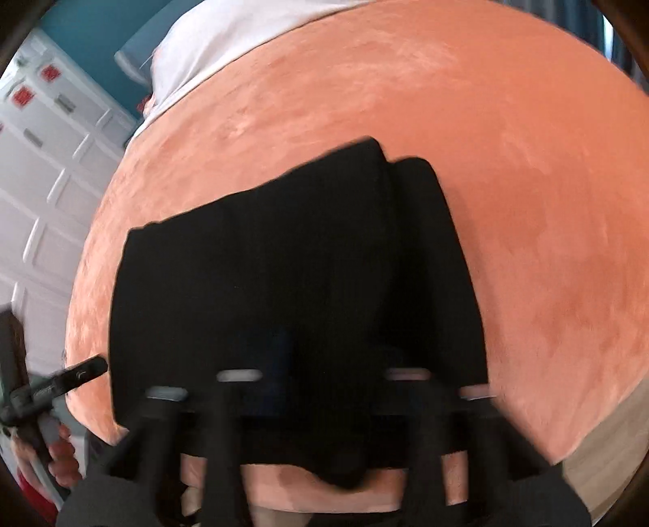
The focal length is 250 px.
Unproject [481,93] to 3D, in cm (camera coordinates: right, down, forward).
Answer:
(18.4, -20.0, 19.2)

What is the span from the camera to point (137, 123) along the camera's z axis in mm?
1432

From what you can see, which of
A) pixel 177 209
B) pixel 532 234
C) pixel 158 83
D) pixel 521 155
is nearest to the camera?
pixel 532 234

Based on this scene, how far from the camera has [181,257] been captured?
21.9cm

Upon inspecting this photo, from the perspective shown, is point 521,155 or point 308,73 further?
point 308,73

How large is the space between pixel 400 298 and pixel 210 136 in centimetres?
43.9

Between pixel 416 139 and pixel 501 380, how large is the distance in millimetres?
210

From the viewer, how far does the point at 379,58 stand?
29.2 centimetres

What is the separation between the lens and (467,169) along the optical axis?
0.556 ft

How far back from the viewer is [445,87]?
215 mm

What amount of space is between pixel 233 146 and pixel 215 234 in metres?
0.190

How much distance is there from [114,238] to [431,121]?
2.189 ft

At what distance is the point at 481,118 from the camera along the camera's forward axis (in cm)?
18.1

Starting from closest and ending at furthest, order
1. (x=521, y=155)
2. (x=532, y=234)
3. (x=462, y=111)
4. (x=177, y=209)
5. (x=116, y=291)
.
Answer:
(x=532, y=234) → (x=521, y=155) → (x=462, y=111) → (x=116, y=291) → (x=177, y=209)

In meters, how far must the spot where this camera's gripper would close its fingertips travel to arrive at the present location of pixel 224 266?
0.107

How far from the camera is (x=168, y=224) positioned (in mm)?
258

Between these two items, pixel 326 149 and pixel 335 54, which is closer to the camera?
pixel 326 149

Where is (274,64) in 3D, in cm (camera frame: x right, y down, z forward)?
(-11.6, -48.8, 45.1)

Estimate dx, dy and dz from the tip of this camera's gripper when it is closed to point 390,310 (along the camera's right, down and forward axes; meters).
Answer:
(0.036, -0.012, 0.003)

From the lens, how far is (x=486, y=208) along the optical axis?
15.2 centimetres

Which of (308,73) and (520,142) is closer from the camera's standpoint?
(520,142)

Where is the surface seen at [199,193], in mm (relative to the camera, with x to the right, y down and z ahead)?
(-174, -102, 312)

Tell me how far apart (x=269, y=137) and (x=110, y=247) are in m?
0.494

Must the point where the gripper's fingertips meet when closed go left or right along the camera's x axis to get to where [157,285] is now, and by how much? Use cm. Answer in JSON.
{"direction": "left", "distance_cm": 17.3}

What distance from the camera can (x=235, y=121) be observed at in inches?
14.50

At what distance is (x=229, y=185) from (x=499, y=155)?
0.298m
